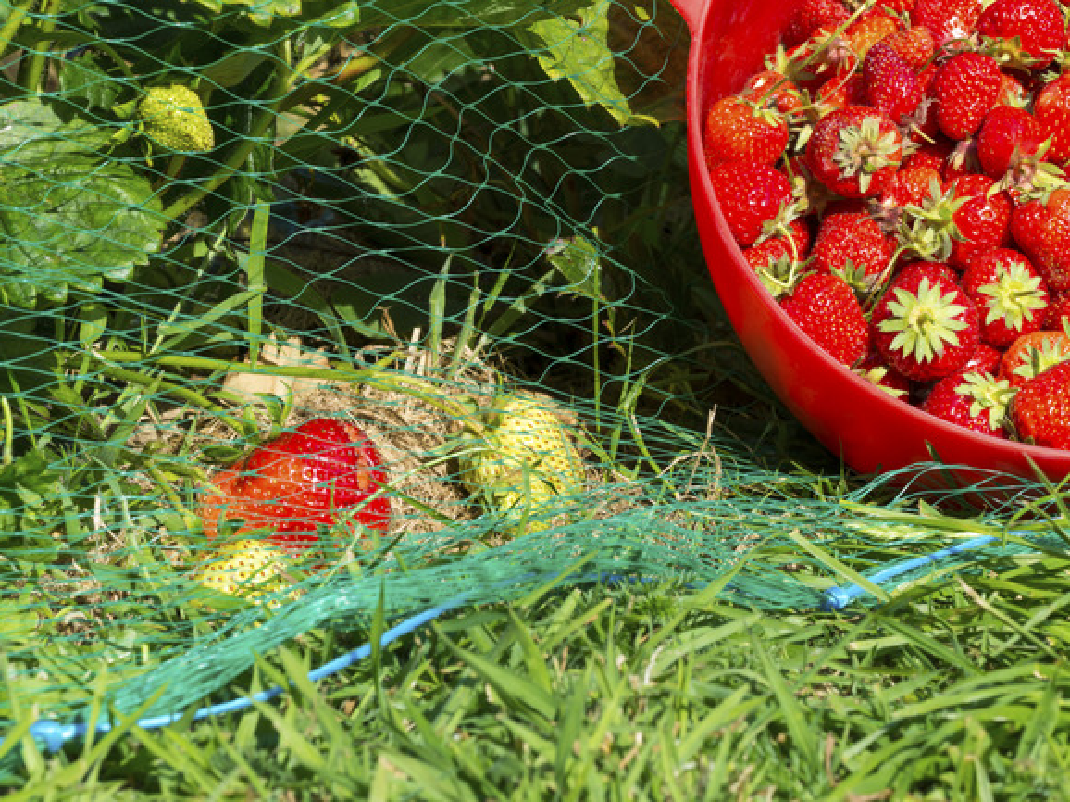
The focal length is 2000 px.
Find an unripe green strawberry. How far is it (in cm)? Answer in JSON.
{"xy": [522, 458], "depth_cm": 48.8}
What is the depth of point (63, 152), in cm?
45.9
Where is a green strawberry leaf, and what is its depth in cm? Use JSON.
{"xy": [52, 202], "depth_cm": 45.4}
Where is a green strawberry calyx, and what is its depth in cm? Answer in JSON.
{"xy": [924, 321], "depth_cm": 46.5}
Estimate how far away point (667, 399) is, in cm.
52.4
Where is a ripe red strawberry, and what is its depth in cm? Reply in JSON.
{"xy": [300, 484], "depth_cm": 47.5}
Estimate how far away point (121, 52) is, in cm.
48.6
